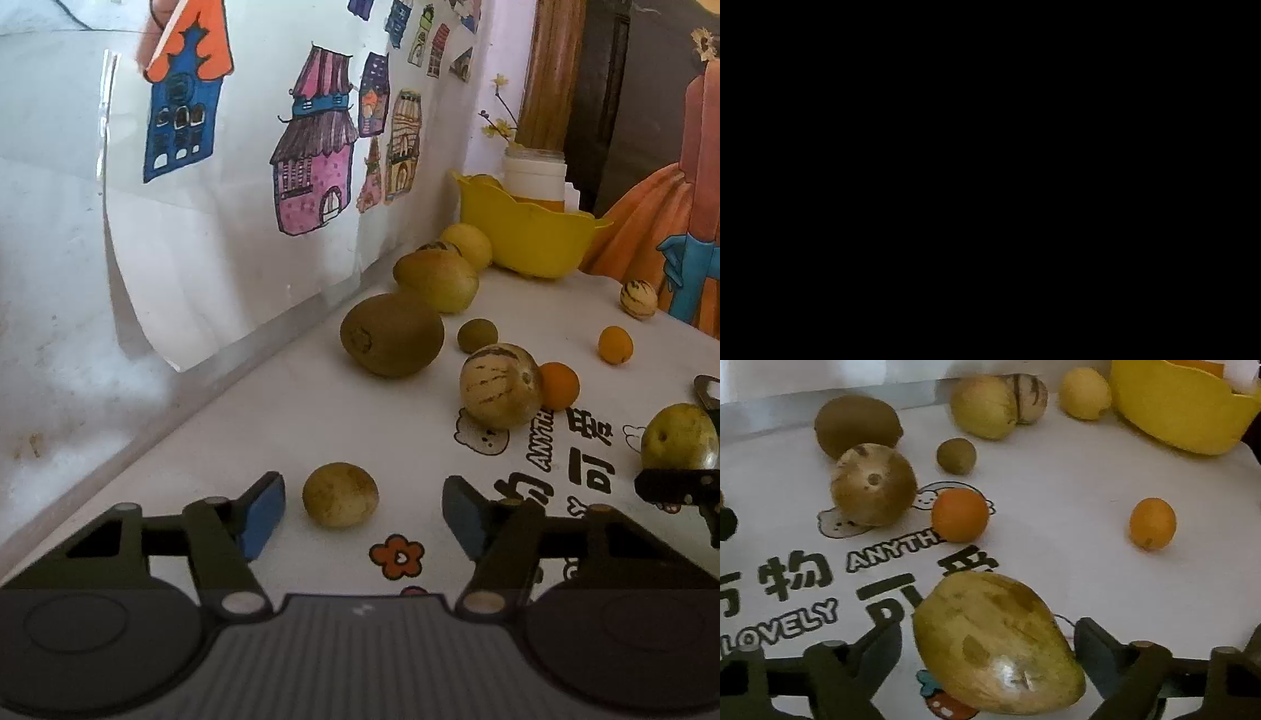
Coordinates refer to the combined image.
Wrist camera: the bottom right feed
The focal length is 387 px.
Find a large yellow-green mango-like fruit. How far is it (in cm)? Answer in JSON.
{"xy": [998, 643], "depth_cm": 11.7}
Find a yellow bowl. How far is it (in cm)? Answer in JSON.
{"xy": [1179, 411], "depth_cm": 32.7}
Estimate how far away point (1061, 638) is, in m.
0.128
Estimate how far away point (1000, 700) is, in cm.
11.4
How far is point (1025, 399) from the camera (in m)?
0.331
